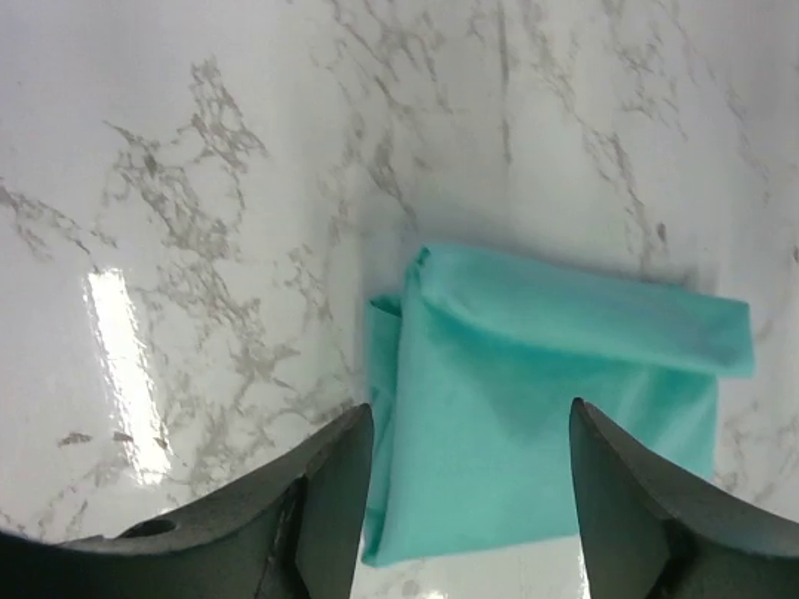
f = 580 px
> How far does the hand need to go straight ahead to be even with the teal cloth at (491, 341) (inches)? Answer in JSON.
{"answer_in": 4.5}
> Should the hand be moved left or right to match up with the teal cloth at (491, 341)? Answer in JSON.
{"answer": "right"}
